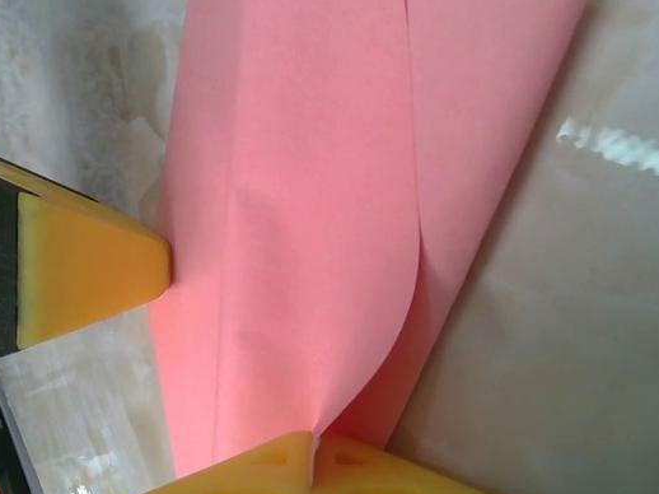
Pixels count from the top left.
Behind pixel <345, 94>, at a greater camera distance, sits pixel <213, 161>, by 0.031 metres.
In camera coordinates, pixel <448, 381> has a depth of 0.073 metres.
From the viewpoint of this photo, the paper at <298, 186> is 0.088 metres away.
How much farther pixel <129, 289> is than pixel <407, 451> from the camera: 0.036 metres.
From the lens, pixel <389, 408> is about 0.079 metres away.
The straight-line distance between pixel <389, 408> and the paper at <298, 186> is 0.040 metres.
